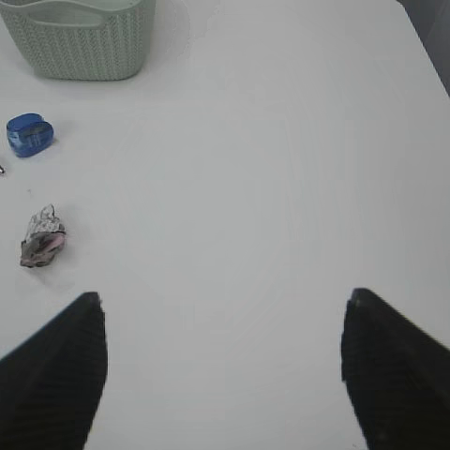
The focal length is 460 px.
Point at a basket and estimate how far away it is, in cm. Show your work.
Location: (84, 39)
Edges: (13, 40), (149, 40)
Span in the image = 149 − 13 = 136 px
True span ≈ 13.7 cm
Depth = focal length × true span ÷ span in the image = 460 × 13.7 ÷ 136 = 46.3 cm
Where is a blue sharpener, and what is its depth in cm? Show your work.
Location: (30, 135)
Edges: (9, 143), (49, 123)
Span in the image = √((49 − 9)² + (143 − 123)²) = 45 px
True span ≈ 4.0 cm
Depth = focal length × true span ÷ span in the image = 460 × 4.0 ÷ 45 = 40.9 cm
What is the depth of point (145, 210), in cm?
41.3
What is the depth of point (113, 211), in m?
0.41
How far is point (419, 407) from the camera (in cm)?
7.9
